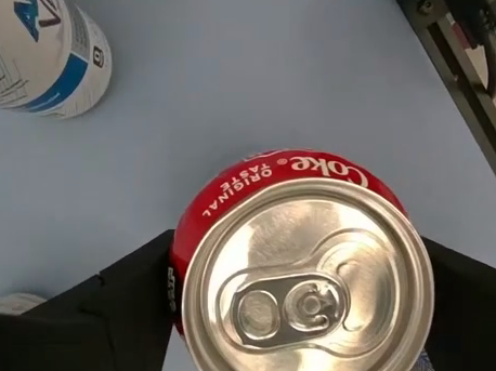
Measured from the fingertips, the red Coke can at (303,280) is 4.0 cm away.
